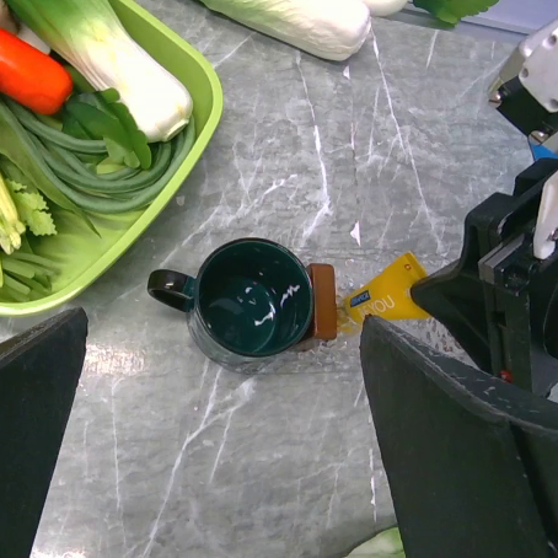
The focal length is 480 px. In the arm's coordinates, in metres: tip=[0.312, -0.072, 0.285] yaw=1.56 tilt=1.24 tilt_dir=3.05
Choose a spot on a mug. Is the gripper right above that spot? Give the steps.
Mug: at (252, 300)
Going straight down, the gripper lands at: (161, 397)
Gap right in the picture ≈ 0.073 m
Gap up in the picture ≈ 0.085 m
Picture right, in the arm's axes = (cos(yaw), sin(yaw)) = (cos(1.56), sin(1.56)) = (0.011, 1.000)
Picture up, in the arm's axes = (-sin(yaw), cos(yaw)) = (-1.000, 0.011)
Move = gap right × picture right + gap up × picture up = 0.073 × (0.011, 1.000) + 0.085 × (-1.000, 0.011) = (-0.084, 0.074) m
New position = tip + move = (0.312, -0.072) + (-0.084, 0.074) = (0.228, 0.002) m
Length of the move = √((-0.084)² + 0.074²) = 0.112 m
Lined up (within 0.02 m)? 0.112 ≥ 0.02, so no
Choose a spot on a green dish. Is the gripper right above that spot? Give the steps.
Green dish: at (204, 97)
Going straight down, the gripper lands at: (161, 397)
Gap right in the picture ≈ 0.014 m
Gap up in the picture ≈ 0.247 m
Picture right, in the arm's axes = (cos(yaw), sin(yaw)) = (cos(1.56), sin(1.56)) = (0.011, 1.000)
Picture up, in the arm's axes = (-sin(yaw), cos(yaw)) = (-1.000, 0.011)
Move = gap right × picture right + gap up × picture up = 0.014 × (0.011, 1.000) + 0.247 × (-1.000, 0.011) = (-0.247, 0.017) m
New position = tip + move = (0.312, -0.072) + (-0.247, 0.017) = (0.065, -0.055) m
Length of the move = √((-0.247)² + 0.017²) = 0.248 m
Lined up (within 0.02 m)? 0.248 ≥ 0.02, so no
